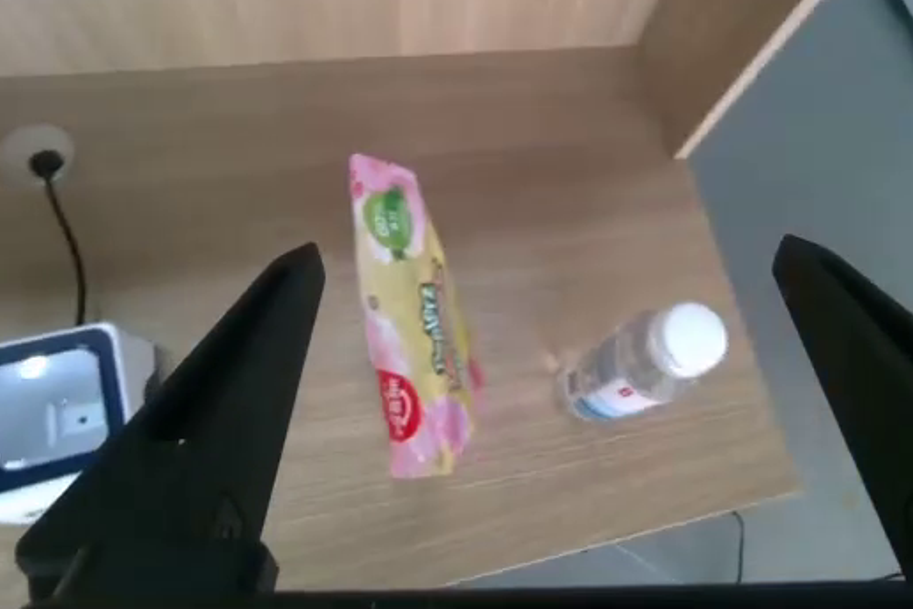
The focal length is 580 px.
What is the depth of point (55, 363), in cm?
36.1
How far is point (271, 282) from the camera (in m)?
0.104
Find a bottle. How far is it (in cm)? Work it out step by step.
Pixel: (646, 363)
Edge pixels: (629, 321), (659, 403)
Span in the image = √((659 − 629)² + (403 − 321)²) = 87 px
Physical span ≈ 5.2 cm
Depth = focal length × physical span / span in the image = 580 × 5.2 / 87 = 34.7 cm
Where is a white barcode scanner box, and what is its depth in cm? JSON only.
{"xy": [52, 388], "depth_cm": 35.7}
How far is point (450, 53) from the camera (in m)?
0.559
